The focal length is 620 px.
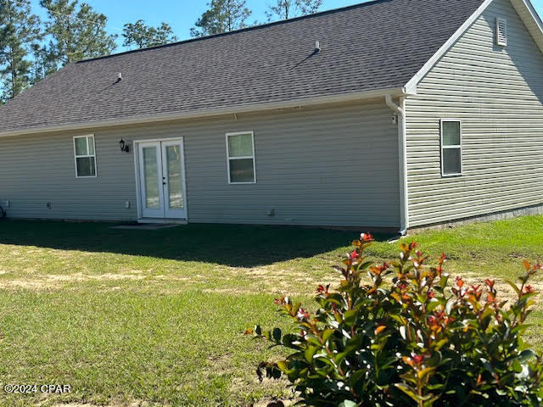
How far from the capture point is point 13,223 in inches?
692

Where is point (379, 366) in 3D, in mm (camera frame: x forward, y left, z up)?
(2627, -455, -687)

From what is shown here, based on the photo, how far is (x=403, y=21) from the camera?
45.9 ft

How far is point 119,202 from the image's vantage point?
16094 mm

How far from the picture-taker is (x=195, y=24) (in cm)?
5078

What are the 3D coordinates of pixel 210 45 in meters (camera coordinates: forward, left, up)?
(18.00, 1.75, 4.56)

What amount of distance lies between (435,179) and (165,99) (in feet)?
22.2

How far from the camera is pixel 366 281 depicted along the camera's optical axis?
7.87 meters

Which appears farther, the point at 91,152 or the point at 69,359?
the point at 91,152

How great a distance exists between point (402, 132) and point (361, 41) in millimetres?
3321

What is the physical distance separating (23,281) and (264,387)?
545 cm

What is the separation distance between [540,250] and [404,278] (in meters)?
7.64

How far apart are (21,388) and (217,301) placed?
2.69 metres

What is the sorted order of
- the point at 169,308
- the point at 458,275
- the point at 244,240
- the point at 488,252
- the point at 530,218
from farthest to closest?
the point at 530,218 > the point at 244,240 > the point at 488,252 > the point at 458,275 > the point at 169,308

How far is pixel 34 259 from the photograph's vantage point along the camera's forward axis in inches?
420

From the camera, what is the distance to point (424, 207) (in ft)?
39.3

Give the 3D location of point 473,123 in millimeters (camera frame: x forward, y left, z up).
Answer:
(13398, -4340, 1720)

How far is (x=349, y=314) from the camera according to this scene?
2795 mm

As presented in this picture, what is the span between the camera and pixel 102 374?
182 inches

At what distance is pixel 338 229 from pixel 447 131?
9.87 feet

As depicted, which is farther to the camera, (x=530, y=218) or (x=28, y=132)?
(x=28, y=132)

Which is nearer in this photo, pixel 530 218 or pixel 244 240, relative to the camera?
pixel 244 240

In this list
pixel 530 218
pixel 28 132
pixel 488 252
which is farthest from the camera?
pixel 28 132
